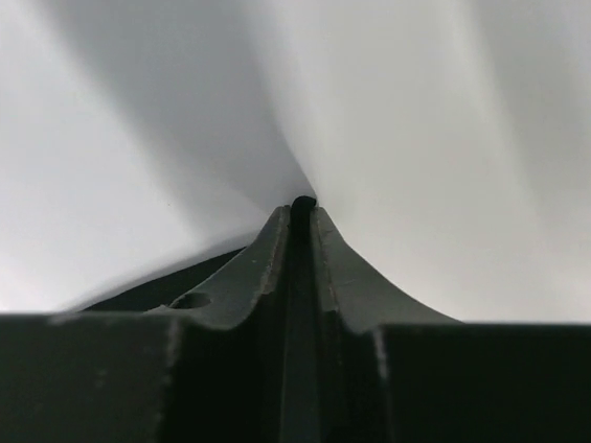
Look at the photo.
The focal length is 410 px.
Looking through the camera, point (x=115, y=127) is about 14 cm away.
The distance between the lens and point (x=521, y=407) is 3 cm.
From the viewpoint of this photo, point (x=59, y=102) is 14 cm away.
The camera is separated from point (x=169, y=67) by 13 cm.
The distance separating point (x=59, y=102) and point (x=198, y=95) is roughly 5 cm.
